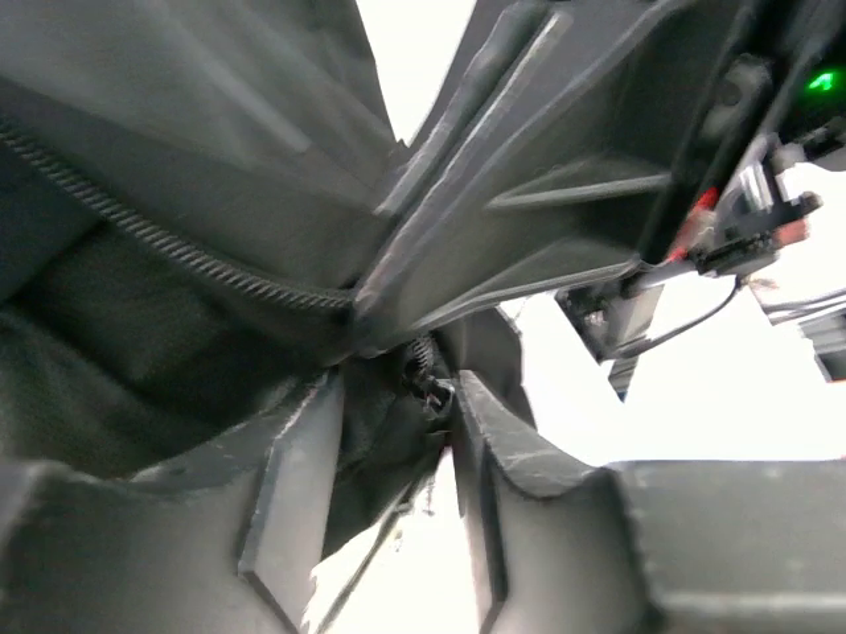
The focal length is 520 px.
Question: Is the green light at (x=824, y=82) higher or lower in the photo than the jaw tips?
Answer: Higher

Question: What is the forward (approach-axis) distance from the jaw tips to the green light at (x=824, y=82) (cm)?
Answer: 10.9

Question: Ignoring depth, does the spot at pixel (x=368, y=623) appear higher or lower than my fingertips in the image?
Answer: Lower

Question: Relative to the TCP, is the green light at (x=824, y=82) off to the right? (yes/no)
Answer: Yes

